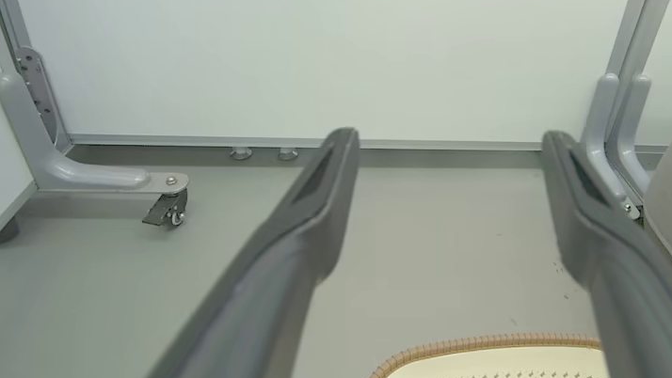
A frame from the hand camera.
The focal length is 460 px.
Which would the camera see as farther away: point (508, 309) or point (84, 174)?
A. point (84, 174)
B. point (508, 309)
A.

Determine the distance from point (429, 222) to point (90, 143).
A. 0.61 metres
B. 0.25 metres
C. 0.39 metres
A.

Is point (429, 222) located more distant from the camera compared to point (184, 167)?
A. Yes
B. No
B.

